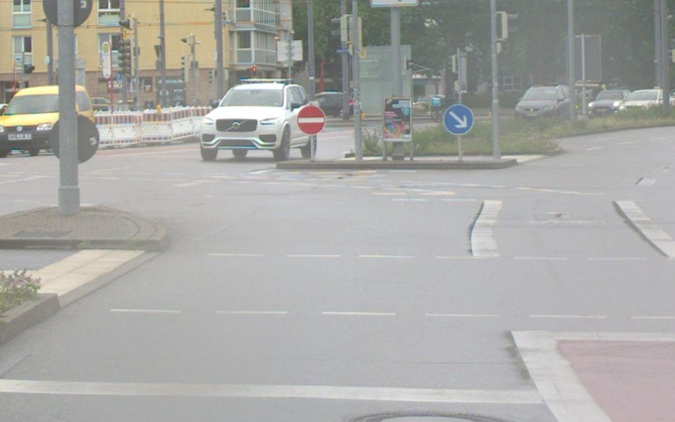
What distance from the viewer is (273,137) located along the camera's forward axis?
2117 inches

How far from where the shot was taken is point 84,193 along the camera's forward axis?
27316mm

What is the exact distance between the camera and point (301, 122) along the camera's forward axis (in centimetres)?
5376

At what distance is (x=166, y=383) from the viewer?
41.0ft

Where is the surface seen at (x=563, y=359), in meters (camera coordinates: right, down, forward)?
(1.28, 0.84, 13.67)

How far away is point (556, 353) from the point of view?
1423 centimetres

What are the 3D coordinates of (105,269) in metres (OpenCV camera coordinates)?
(-1.95, 0.50, 20.07)

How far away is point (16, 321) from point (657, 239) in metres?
11.9

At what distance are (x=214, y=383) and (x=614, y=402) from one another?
2.11 meters

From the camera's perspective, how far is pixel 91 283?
18.7 meters

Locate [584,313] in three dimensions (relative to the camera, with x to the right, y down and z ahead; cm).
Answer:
(173, 71, 1687)

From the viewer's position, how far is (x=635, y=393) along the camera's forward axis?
40.6ft

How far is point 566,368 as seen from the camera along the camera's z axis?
1329cm

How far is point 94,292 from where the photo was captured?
17.7m

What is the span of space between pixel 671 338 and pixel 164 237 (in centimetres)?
844
